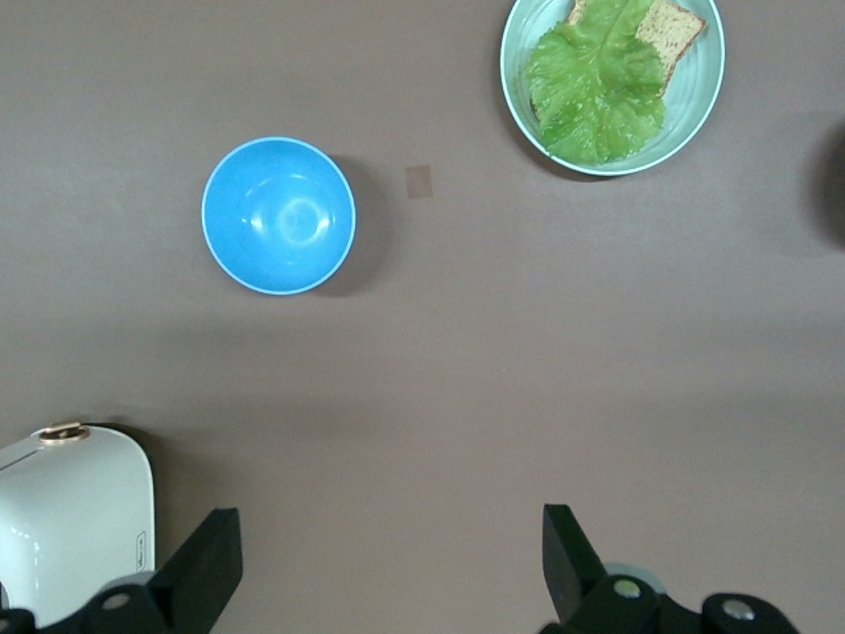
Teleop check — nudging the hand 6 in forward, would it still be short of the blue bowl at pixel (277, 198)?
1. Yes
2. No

1

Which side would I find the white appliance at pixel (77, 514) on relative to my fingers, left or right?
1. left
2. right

1

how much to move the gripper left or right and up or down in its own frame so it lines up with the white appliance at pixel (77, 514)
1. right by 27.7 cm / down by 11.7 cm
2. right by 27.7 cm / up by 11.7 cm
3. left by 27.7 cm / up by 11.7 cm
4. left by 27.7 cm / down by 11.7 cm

4

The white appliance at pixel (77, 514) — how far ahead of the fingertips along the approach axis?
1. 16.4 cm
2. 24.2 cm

2

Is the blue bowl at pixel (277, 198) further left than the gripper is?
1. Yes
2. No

1

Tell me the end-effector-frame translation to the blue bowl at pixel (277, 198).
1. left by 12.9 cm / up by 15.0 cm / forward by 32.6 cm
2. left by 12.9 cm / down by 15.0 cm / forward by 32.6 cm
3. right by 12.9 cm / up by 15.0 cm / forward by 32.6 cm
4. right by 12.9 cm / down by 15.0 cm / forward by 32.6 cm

1

